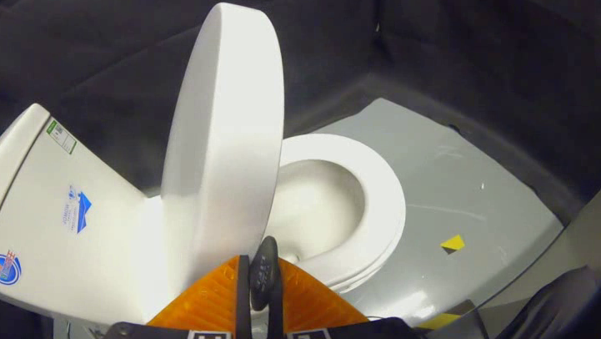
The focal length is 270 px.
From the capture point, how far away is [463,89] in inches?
32.47

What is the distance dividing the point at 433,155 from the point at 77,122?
1.175 metres

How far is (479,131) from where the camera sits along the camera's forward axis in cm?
85.1

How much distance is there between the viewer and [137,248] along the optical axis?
0.401 metres

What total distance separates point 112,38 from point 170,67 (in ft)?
0.683

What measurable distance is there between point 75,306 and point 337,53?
42.28 inches

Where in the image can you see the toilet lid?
[224, 148]

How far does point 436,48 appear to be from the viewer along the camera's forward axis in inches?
31.15

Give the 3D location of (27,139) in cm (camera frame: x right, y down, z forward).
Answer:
(-36.9, -4.0, 23.1)

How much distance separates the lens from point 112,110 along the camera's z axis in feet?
2.255

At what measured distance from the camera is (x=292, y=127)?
1.079 m

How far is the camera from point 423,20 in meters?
0.739

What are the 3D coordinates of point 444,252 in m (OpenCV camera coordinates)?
(0.400, 0.260, 0.638)

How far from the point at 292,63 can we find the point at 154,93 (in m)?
0.476

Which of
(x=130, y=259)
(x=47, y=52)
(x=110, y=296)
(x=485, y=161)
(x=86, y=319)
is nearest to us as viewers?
(x=86, y=319)

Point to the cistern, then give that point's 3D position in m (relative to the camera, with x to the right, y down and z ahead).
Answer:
[47,215], at (-0.318, 0.078, 0.234)

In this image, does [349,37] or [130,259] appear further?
[349,37]

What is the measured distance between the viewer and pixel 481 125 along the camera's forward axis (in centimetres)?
83.4

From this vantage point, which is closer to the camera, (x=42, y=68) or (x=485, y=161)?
(x=42, y=68)
